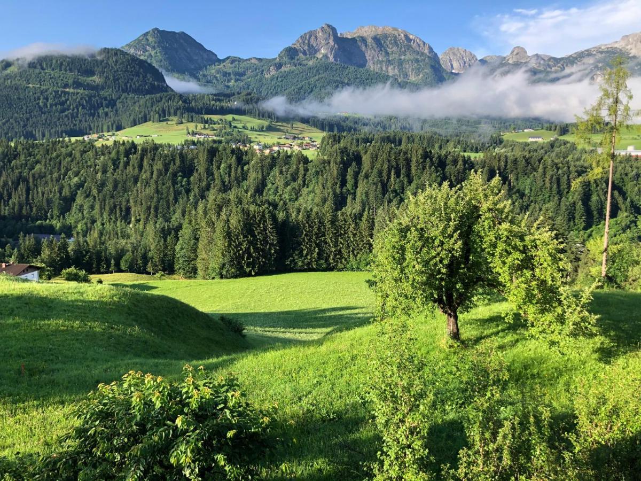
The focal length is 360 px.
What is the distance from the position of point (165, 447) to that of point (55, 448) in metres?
4.27

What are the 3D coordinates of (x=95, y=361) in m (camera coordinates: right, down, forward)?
(-10.97, 5.91, 17.75)

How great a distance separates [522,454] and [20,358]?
782 inches

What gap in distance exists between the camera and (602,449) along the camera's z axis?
7.03 metres

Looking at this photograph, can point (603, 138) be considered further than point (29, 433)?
Yes

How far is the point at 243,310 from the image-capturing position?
2302 inches

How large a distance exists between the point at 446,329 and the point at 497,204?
21.1 feet

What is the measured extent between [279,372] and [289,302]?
47087 mm

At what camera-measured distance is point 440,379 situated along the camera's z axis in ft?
33.6

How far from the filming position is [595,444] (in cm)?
718

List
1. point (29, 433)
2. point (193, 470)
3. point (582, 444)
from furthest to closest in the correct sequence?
point (29, 433)
point (582, 444)
point (193, 470)

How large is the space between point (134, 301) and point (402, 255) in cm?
2185

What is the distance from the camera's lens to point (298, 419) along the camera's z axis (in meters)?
11.5

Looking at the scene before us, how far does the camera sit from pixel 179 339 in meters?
26.4

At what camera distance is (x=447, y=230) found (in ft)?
49.7

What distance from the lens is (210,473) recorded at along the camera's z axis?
5578mm

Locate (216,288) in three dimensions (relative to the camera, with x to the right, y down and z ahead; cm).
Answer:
(-2190, 1008, 7662)

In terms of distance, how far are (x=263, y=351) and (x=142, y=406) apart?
15.3 metres

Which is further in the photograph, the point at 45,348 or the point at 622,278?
the point at 622,278

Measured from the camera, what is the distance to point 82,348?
63.0ft

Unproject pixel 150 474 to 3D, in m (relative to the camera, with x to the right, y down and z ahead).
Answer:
(-2.46, 3.39, 5.28)

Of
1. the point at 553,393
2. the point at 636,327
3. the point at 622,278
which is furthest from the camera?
the point at 622,278

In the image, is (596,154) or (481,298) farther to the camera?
(596,154)
